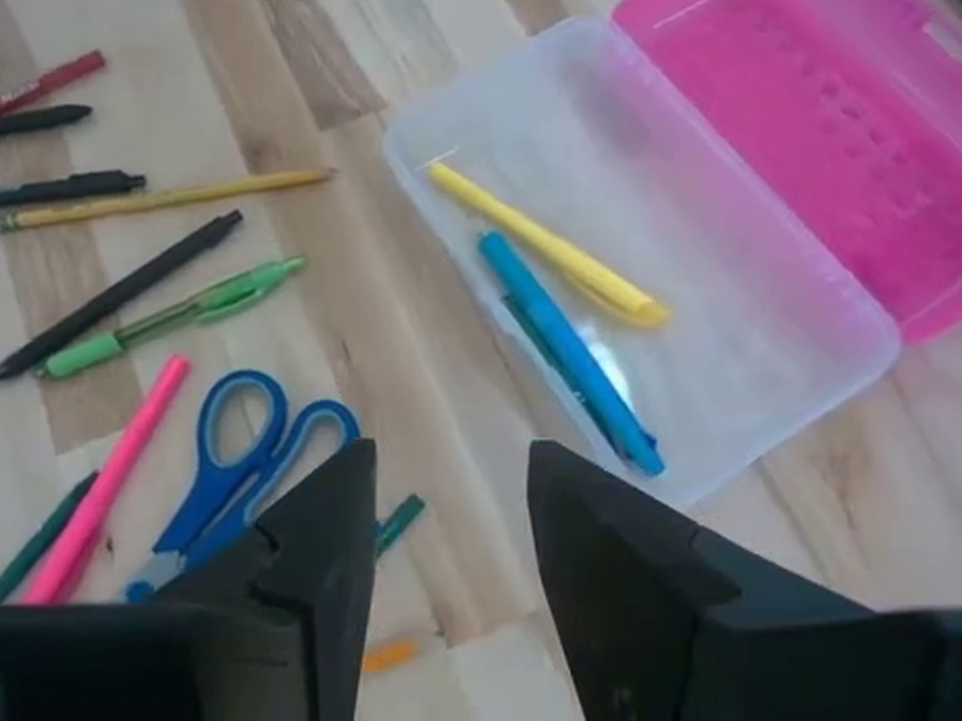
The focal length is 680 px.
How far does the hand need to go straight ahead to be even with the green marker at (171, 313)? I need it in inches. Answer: 8.6 inches.
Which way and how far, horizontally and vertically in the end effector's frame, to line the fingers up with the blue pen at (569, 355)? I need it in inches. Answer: Right: 2.8 inches; down: 2.1 inches.
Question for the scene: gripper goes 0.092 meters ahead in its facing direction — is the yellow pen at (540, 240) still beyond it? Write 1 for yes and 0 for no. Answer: 1
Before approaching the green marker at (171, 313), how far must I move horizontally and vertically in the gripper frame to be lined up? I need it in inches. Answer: Left: 4.6 inches; down: 1.7 inches.
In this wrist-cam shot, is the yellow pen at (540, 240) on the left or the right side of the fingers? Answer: Right.
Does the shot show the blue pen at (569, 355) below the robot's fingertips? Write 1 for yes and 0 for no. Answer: 0.
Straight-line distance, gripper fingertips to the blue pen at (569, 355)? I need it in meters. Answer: 0.208 meters.
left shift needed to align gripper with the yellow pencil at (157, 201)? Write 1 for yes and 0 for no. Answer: 1
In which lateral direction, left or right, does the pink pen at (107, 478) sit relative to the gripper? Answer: Left.
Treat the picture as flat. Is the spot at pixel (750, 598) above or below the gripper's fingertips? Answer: Below.
